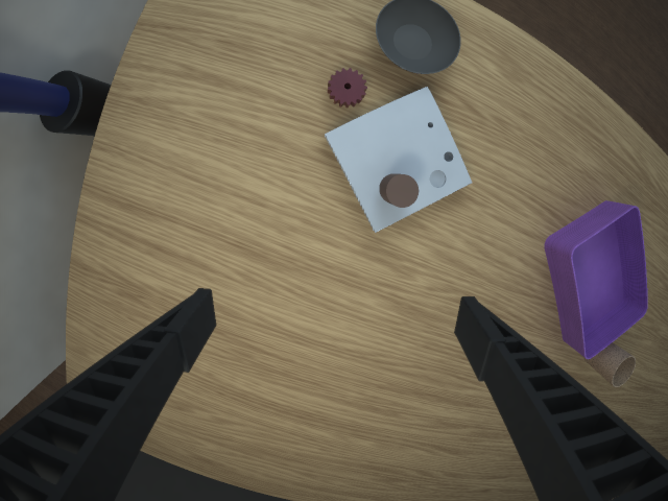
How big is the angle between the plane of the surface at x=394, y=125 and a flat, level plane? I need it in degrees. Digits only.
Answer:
0
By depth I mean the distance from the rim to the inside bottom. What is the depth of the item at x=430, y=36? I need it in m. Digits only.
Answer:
0.030
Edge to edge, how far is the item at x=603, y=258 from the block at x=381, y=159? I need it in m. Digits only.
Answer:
0.158
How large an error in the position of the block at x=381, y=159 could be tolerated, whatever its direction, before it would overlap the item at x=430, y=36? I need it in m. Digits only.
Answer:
0.016
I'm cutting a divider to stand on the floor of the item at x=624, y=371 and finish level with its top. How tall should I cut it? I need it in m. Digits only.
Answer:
0.083
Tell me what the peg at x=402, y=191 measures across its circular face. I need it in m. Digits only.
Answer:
0.035
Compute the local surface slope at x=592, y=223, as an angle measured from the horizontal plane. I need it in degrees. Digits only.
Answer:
90
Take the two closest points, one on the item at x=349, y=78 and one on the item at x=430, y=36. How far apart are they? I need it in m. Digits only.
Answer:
0.035
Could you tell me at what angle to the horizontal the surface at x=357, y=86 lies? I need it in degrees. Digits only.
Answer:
0
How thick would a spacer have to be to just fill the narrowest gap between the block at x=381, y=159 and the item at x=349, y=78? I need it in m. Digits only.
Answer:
0.016
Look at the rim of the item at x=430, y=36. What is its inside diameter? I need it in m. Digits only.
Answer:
0.101
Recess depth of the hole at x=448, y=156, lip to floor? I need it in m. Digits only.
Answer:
0.013
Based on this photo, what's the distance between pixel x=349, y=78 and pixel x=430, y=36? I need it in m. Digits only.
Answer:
0.126
